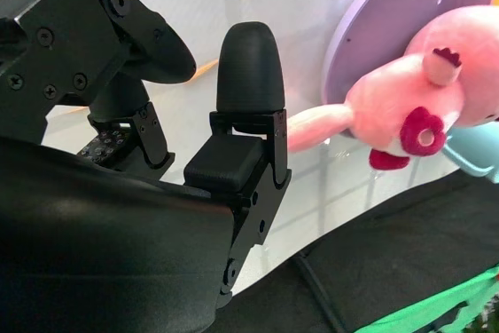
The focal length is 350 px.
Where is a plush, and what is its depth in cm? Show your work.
Position in the image: (387, 115)
Edge pixels: (394, 61), (438, 150)
Span in the image = √((438 - 394)² + (150 - 61)²) = 99 px
Physical span ≈ 8.0 cm
Distance from the camera = focal length · physical span / span in the image = 350 · 8.0 / 99 = 28.3 cm
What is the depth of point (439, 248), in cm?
80.8
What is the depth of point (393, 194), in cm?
55.7
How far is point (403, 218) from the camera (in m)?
0.84
